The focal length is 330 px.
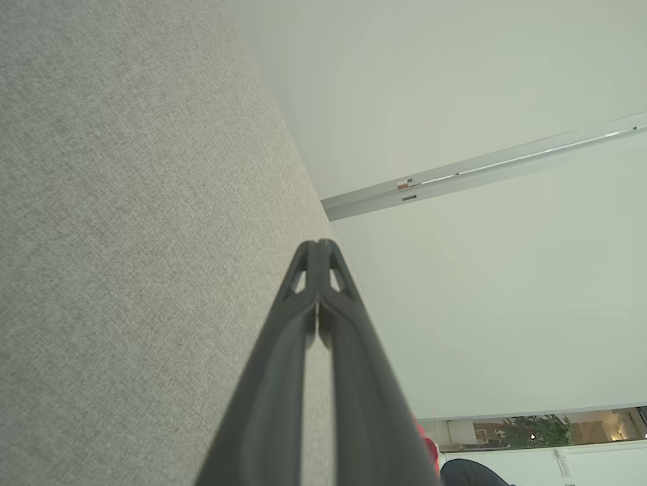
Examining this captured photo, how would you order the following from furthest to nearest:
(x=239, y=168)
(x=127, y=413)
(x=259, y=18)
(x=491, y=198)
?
(x=491, y=198)
(x=259, y=18)
(x=239, y=168)
(x=127, y=413)

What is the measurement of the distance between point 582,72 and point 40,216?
851 millimetres

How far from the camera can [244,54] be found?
349 millimetres

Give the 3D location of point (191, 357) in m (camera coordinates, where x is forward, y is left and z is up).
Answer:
(0.202, 0.082, -0.071)

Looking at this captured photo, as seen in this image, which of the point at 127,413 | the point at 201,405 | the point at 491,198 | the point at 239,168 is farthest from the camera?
the point at 491,198

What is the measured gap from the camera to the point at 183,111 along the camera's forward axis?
23.1cm

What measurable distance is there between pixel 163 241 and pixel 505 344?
114.1 centimetres

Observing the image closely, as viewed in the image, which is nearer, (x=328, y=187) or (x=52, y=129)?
(x=52, y=129)

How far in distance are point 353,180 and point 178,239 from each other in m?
0.65

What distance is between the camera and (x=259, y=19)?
0.64 metres

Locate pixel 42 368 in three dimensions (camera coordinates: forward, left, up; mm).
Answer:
(131, 120, -54)

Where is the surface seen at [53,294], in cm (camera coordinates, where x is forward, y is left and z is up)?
(13.7, 12.0, -2.3)

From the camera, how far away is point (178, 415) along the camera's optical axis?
7.38 inches

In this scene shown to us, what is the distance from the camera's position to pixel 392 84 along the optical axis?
0.68m

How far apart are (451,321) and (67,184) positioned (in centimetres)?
106.9

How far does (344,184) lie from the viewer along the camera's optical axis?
32.55 inches

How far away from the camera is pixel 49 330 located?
0.443 feet

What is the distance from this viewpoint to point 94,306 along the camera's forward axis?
0.503 ft

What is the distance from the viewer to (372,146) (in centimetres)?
76.3

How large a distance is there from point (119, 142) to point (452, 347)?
3.744 feet

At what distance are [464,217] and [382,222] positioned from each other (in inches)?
7.88

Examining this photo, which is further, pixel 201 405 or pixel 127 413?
pixel 201 405
